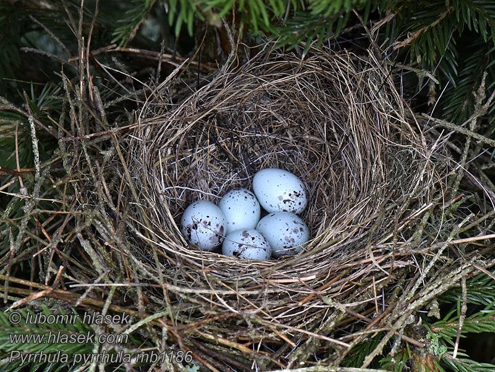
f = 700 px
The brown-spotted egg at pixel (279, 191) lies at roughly 24.6 cm from the camera.
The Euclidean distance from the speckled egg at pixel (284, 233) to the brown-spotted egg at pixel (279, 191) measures 1.8 cm.
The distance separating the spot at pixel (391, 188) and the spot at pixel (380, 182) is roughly 0.5 cm.
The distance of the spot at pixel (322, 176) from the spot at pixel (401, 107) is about 4.2 cm.
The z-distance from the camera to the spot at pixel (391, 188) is 21.5 cm.
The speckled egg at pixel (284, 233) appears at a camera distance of 23.5 cm.
